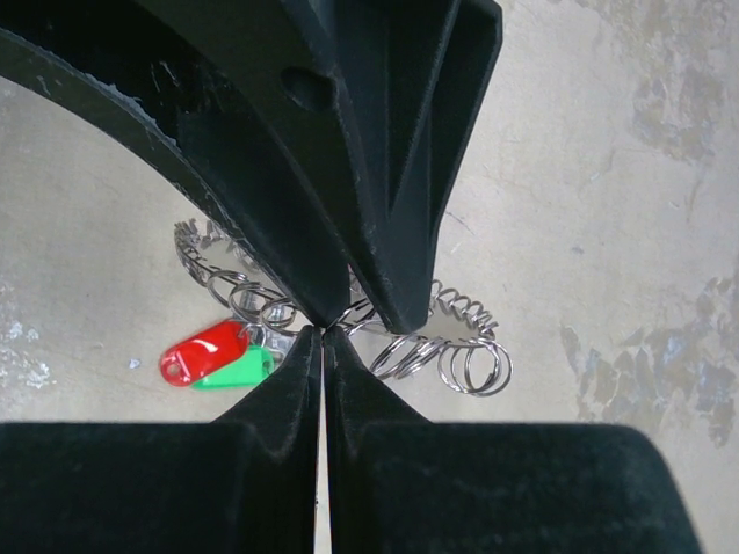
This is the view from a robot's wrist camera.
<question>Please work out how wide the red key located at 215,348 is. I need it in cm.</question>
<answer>Around 2.1 cm.</answer>
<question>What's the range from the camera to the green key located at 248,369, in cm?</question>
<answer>Around 27.4 cm.</answer>
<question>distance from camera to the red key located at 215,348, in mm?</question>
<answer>Around 267 mm.</answer>
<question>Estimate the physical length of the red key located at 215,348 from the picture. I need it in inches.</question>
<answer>Around 1.9 in.</answer>
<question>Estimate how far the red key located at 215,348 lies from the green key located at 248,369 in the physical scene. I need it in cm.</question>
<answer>Around 2.2 cm.</answer>
